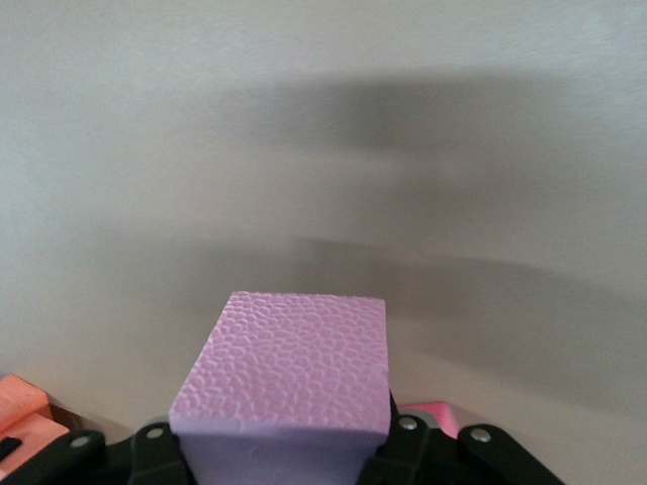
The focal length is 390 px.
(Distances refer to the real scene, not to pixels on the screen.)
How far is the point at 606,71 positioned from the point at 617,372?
14.1 cm

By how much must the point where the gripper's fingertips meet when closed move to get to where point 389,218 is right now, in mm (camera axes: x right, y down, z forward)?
(45, -73, 48)

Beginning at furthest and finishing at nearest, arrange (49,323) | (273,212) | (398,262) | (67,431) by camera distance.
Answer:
(67,431)
(49,323)
(273,212)
(398,262)

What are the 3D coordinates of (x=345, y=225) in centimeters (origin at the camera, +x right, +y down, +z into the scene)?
(1.1, -1.0, 22.4)

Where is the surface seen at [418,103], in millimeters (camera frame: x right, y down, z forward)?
(44, -67, 186)

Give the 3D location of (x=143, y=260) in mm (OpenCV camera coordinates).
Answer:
(-143, 13, 304)

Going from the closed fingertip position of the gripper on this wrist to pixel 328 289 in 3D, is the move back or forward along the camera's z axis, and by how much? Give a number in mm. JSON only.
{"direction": "forward", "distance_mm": 80}

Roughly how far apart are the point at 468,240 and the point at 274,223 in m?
0.11

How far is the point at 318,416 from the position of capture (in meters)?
0.10

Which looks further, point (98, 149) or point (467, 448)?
point (98, 149)

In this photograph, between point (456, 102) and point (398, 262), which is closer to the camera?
point (456, 102)

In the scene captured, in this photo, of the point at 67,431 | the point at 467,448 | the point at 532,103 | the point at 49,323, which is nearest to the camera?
the point at 467,448

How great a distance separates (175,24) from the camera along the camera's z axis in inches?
8.77

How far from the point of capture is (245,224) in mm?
252

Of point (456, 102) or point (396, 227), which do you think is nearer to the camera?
point (456, 102)

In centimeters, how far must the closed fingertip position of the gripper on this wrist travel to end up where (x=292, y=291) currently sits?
9.7

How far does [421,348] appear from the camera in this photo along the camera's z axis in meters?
0.23

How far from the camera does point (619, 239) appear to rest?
17.2 centimetres

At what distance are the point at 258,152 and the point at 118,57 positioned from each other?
0.374 ft

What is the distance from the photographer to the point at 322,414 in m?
0.10

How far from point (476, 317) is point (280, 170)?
0.450 ft

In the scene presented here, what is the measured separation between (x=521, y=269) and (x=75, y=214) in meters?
0.33

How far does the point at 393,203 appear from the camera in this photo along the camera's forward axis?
20.8cm

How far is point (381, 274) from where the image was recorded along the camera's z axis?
225mm

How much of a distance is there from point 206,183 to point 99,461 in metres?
0.18

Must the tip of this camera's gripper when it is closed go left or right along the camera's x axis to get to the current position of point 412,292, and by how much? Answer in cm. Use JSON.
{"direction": "right", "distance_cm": 6.0}

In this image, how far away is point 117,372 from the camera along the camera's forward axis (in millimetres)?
376
